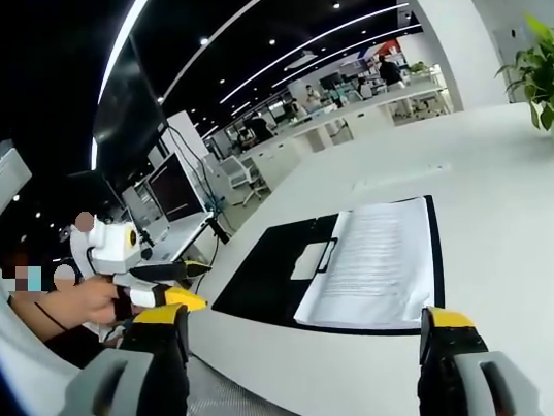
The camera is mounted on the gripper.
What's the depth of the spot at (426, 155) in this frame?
The depth is 55.0 centimetres.
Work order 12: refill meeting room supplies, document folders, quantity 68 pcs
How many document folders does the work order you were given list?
The work order lists 68 pcs of document folders.
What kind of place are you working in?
An open-plan office
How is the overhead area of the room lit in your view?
By bright strip lights and small spotlights on a dark ceiling
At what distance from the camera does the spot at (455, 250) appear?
The spot at (455, 250) sits about 25.3 centimetres away.
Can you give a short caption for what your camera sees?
An open black folder holding printed papers lies on a white table in an office.
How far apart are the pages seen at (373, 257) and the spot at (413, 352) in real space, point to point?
About 18.5 centimetres.
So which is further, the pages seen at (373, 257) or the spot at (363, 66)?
Farther: the spot at (363, 66)
